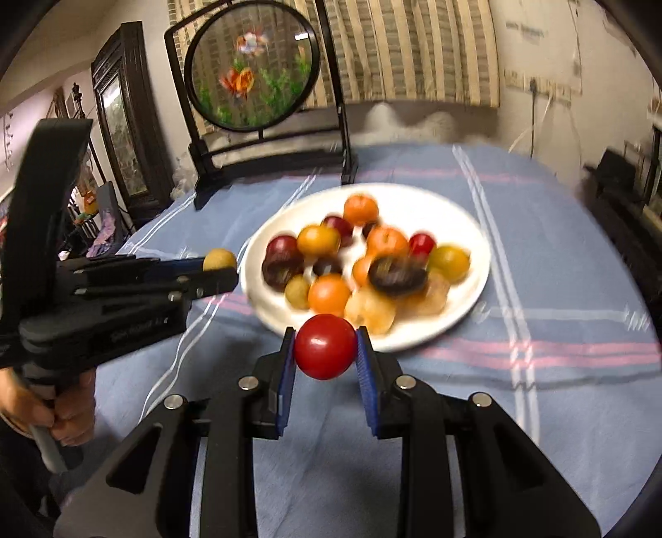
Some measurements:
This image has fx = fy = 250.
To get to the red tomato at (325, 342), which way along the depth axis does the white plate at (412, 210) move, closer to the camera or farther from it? Closer.
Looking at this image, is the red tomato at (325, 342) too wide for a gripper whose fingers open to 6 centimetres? Nope.
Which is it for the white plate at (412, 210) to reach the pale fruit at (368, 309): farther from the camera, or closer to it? Closer.
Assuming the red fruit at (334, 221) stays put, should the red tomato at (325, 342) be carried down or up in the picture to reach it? Up.
